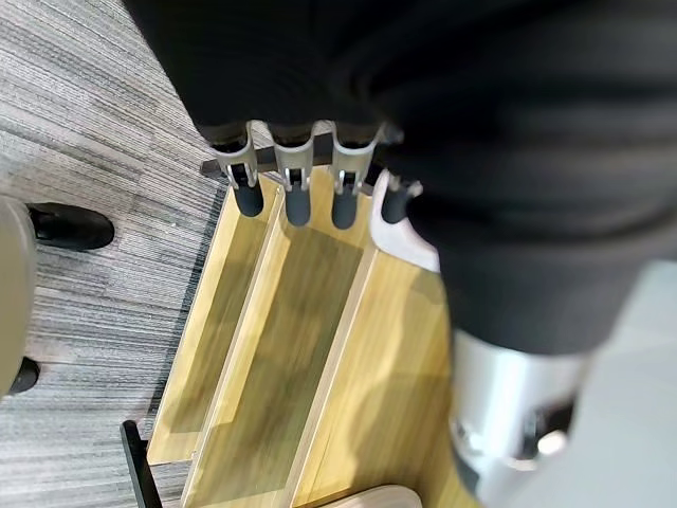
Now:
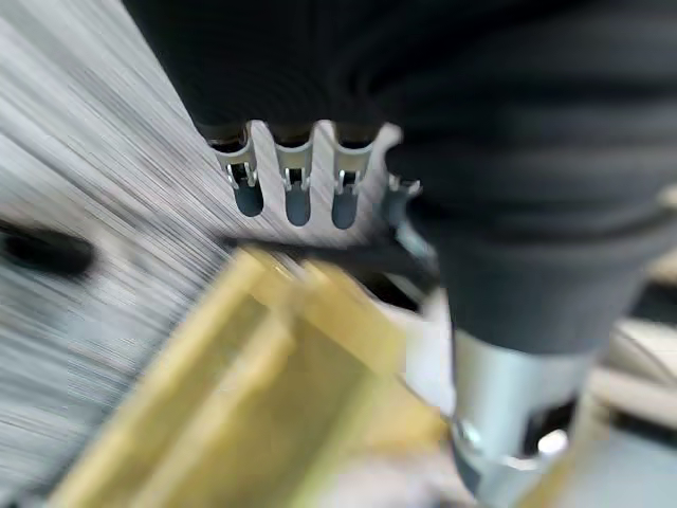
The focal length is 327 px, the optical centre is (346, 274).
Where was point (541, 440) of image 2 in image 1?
on the gripper
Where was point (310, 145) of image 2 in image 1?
on the gripper
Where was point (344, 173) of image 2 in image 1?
on the gripper
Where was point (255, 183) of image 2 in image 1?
on the gripper
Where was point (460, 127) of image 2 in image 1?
on the gripper
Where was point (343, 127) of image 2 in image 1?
on the gripper
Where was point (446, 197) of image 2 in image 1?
on the gripper
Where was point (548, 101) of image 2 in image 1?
on the gripper
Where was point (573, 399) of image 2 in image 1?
on the gripper
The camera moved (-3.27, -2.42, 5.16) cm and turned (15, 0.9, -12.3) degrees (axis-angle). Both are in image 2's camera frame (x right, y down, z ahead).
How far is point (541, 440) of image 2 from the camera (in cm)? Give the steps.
Same point in image 1: it moves with the camera, so can't triangulate
Estimated depth ≈ 6.8 cm
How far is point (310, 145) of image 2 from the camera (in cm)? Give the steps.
Same point in image 1: it moves with the camera, so can't triangulate
Estimated depth ≈ 14.6 cm
